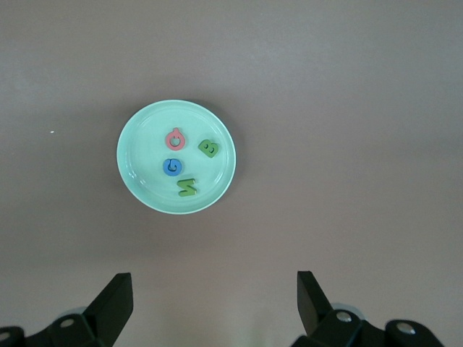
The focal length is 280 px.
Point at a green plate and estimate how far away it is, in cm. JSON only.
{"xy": [177, 153], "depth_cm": 48.9}
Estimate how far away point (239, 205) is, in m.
0.527
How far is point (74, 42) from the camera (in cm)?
43.0
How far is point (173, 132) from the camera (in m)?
0.474
